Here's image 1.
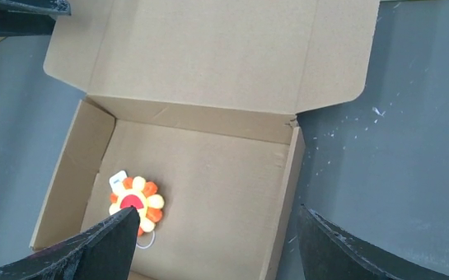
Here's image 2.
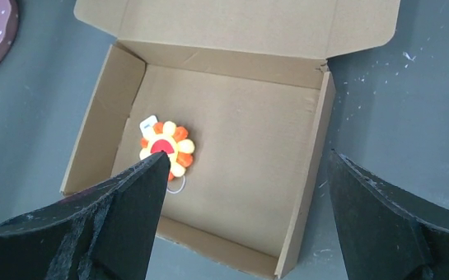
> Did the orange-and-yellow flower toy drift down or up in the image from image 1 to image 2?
Up
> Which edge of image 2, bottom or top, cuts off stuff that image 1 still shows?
Top
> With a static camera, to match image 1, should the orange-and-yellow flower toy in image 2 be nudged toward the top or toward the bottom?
Toward the bottom
